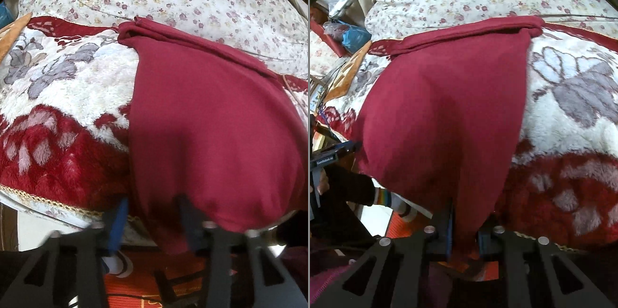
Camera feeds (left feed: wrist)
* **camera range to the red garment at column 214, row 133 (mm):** 128
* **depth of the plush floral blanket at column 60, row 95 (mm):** 129
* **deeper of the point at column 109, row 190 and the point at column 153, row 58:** point at column 153, row 58
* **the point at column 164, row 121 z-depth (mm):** 126
